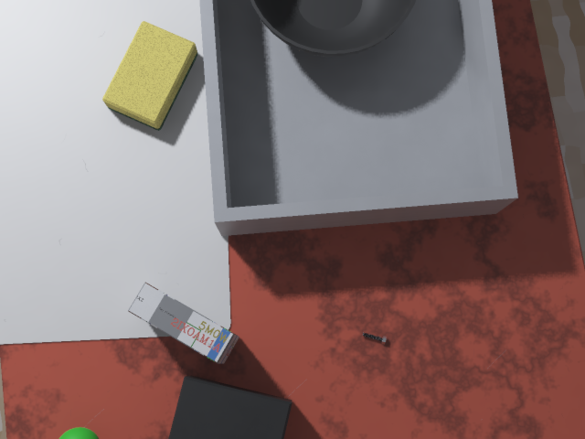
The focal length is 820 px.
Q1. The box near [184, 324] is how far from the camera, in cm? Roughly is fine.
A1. 68 cm

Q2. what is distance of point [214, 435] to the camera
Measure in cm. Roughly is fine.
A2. 68 cm

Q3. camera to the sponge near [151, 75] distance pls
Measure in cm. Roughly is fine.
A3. 77 cm

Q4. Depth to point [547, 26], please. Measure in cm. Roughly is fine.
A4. 162 cm

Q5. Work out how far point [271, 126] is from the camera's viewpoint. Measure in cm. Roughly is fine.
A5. 78 cm

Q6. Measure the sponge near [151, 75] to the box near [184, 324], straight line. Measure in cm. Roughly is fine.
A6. 24 cm

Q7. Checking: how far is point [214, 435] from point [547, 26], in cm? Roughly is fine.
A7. 123 cm

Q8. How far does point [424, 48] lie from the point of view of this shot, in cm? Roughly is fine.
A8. 80 cm

